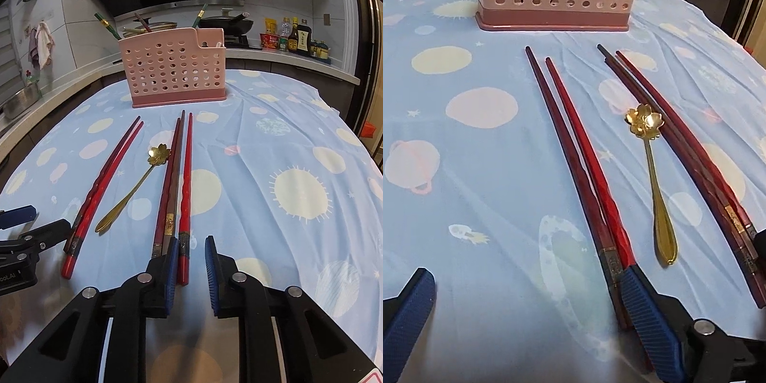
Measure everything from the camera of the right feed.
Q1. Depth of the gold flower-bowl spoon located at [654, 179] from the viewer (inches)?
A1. 7.0

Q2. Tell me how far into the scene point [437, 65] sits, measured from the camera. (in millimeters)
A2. 209

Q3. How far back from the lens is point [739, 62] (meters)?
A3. 0.359

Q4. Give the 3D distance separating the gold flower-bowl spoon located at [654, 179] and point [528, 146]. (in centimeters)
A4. 7.9

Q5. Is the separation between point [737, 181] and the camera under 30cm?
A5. Yes.

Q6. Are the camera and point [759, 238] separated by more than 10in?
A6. No.

